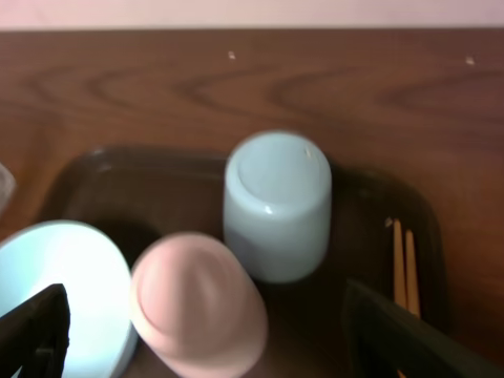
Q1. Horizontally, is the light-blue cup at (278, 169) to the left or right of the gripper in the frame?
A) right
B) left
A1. A

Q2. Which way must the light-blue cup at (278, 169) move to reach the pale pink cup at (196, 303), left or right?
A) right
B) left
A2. B

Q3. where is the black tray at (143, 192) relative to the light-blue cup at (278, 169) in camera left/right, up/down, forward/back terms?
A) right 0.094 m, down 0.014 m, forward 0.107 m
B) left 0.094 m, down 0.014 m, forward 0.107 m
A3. B

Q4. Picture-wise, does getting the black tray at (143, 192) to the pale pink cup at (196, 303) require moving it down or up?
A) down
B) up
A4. A

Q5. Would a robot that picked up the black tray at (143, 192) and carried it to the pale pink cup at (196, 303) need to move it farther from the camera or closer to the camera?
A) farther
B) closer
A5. B

